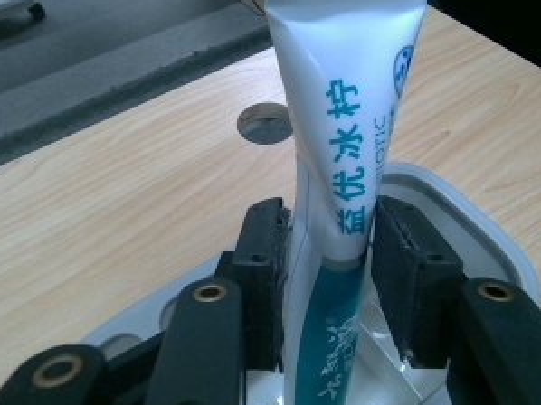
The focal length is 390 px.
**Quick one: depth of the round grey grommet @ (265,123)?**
The round grey grommet @ (265,123) sits about 331 mm away.

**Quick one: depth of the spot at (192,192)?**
The spot at (192,192) sits about 291 mm away.

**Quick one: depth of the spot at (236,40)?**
The spot at (236,40) sits about 1431 mm away.

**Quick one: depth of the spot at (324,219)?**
The spot at (324,219) sits about 89 mm away.

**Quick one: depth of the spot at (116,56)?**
The spot at (116,56) sits about 1394 mm away.

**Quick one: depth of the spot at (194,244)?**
The spot at (194,244) sits about 265 mm away.

